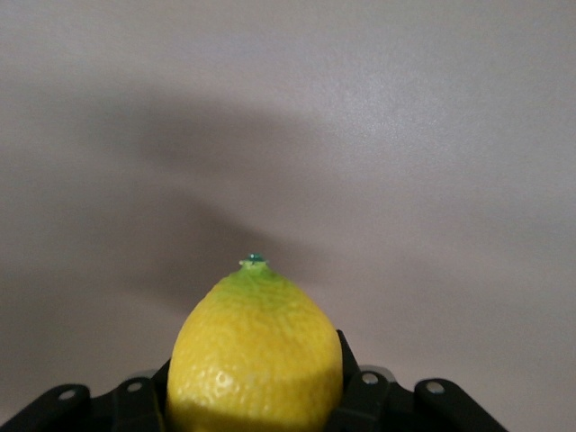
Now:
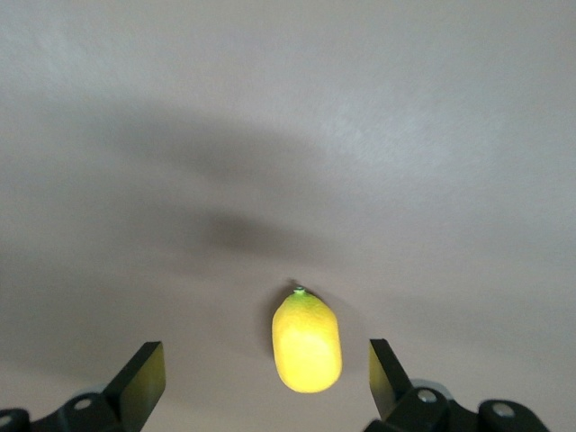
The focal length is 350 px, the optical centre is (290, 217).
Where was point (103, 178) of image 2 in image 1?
out of view
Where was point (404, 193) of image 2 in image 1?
[418, 75]
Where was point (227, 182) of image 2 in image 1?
[161, 60]
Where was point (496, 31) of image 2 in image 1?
out of view
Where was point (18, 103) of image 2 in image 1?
out of view
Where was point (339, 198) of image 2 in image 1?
[325, 83]
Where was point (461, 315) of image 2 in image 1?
[490, 254]
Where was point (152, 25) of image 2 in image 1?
out of view
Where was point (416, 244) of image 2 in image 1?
[432, 152]
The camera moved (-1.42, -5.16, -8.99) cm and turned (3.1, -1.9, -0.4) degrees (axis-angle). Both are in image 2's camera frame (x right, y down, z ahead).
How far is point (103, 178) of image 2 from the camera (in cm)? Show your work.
Match in image 1: out of view, so can't triangulate
Estimated depth ~ 30.5 cm
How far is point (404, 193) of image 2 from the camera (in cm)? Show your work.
Match in image 1: (418, 75)
Lens distortion: small
Without the rotation = (418, 75) rotated by (-3.1, 1.9, 0.4) degrees = (430, 96)
Disparity in y = 96 - 193 = -97 px
Pixels from centre = 96 - 217 = -121 px
Depth = (focal length * move down - pixels from centre * move ahead) / disparity = (350 * (-5.16) - (-121) * (-8.99)) / (-97) = (-1806 - 1087.79) / (-97) = -2893.79 / (-97) = 29.8 cm
